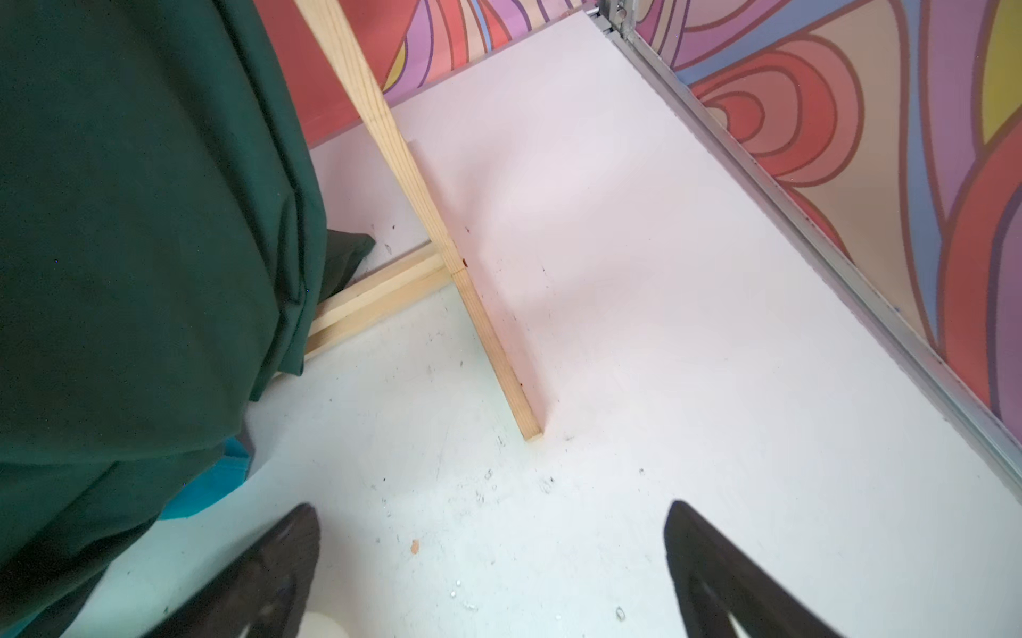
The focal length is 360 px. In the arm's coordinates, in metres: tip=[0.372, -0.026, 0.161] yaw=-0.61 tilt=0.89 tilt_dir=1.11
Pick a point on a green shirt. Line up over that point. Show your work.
Green shirt: pixel (138, 221)
Going straight down, the gripper lands at: (539, 502)
Gap right in the picture ≈ -0.136 m
Gap up in the picture ≈ 0.094 m
Picture right, in the arm's axes = (cos(yaw), sin(yaw)) = (cos(-0.61), sin(-0.61)) = (0.820, -0.573)
Picture up, in the arm's axes = (-sin(yaw), cos(yaw)) = (0.573, 0.820)
Move = gap right × picture right + gap up × picture up = -0.136 × (0.820, -0.573) + 0.094 × (0.573, 0.820) = (-0.058, 0.155) m
Goal = tip + move = (0.372, -0.026) + (-0.058, 0.155) = (0.314, 0.129) m
Length of the move = √((-0.058)² + 0.155²) = 0.165 m
Lined up to begin with (within 0.02 m)? 0.165 ≥ 0.02, so no
